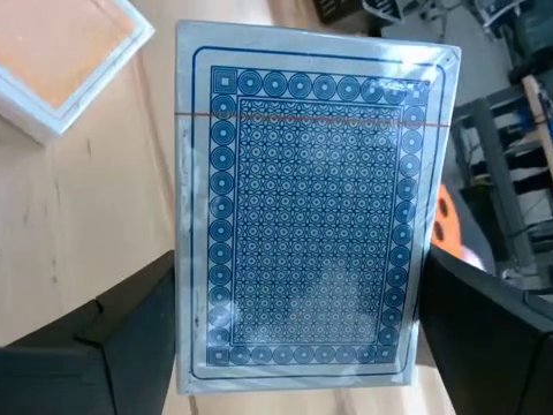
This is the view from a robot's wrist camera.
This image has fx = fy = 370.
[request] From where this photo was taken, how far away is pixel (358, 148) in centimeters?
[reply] 8.5 centimetres
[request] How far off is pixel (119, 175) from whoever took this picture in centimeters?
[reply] 19.4 centimetres
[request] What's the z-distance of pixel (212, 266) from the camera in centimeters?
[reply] 8.9 centimetres
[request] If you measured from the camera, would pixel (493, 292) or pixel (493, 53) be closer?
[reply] Pixel (493, 292)
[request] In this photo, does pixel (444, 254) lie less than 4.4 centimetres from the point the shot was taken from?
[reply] No
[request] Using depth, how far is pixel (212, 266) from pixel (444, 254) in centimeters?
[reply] 5.9 centimetres
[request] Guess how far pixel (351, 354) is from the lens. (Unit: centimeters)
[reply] 9.9 centimetres
